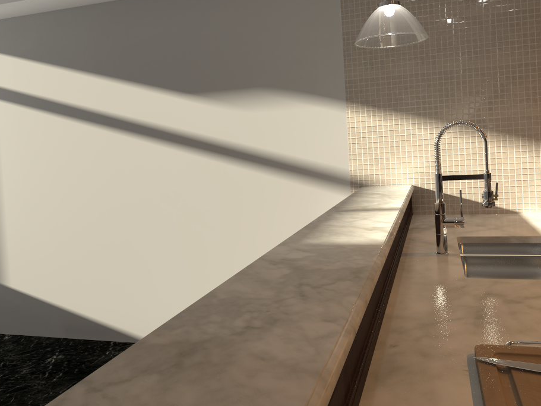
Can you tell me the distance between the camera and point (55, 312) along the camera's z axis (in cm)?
412

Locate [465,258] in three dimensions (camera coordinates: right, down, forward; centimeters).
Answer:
(82, 23, 222)

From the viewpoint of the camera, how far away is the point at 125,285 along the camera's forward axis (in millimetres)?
3905

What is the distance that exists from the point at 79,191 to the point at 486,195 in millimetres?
2951

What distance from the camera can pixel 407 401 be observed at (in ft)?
3.18

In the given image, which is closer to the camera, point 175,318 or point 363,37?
point 175,318

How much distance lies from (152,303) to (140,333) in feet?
0.85

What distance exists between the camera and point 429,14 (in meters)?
3.05

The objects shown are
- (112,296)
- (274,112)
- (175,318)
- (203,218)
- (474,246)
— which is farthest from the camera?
(112,296)

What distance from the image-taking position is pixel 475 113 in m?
3.04

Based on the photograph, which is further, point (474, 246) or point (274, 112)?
point (274, 112)

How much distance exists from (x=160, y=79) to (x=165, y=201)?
855mm

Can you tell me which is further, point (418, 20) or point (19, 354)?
point (19, 354)

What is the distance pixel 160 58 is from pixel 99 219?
127cm

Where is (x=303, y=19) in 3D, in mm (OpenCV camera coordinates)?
(209, -1168, 3276)

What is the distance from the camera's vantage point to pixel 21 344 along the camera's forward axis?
4036 millimetres

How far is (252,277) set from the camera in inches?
46.1

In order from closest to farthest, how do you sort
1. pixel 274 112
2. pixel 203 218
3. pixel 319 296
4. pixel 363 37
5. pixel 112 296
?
pixel 319 296
pixel 363 37
pixel 274 112
pixel 203 218
pixel 112 296

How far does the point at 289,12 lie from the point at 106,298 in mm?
2448

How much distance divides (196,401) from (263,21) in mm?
3079

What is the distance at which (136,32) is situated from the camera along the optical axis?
3635mm

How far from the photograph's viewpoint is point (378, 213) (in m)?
2.05

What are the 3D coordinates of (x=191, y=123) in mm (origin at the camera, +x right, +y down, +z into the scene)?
(-546, -550, 3591)
